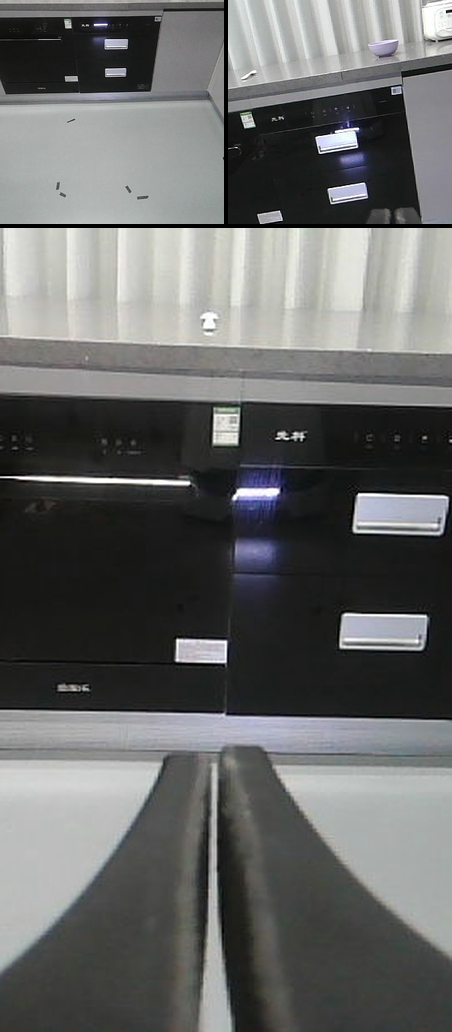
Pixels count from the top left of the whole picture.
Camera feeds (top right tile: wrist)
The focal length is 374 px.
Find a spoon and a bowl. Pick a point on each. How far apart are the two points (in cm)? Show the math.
Spoon: pixel (248, 74), depth ~ 166.5 cm
Bowl: pixel (383, 48), depth ~ 156.4 cm
Difference in the image plane ~ 60.7 cm
Depth difference = 166.5 - 156.4 = 10.1 cm
Distance = sqrt(difference in the image plane**2 + depth difference**2) = sqrt(60.7**2 + 10.1**2) = 61.5 cm
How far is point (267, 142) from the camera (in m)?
1.51
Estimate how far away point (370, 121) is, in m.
1.50
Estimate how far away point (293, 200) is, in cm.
160.9
